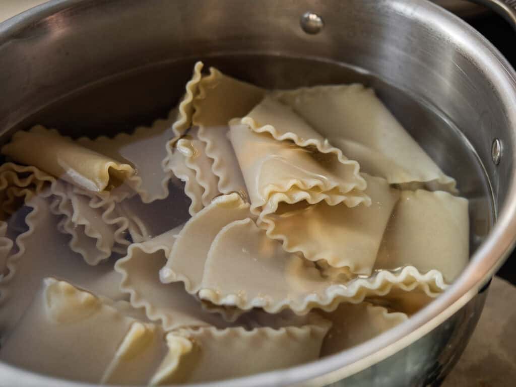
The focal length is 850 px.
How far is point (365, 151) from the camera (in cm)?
45.5
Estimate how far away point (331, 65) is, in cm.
50.3
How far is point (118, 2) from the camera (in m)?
0.458
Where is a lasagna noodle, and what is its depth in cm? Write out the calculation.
Position in the image: (289, 276)
Opposite edges: (205, 265), (442, 291)
Size in pixels = √((442 - 205)² + (291 - 265)²) = 238 px
Real size ≈ 11.0 cm
Depth = focal length · real size / size in pixels = 850 · 11.0 / 238 = 39.3 cm
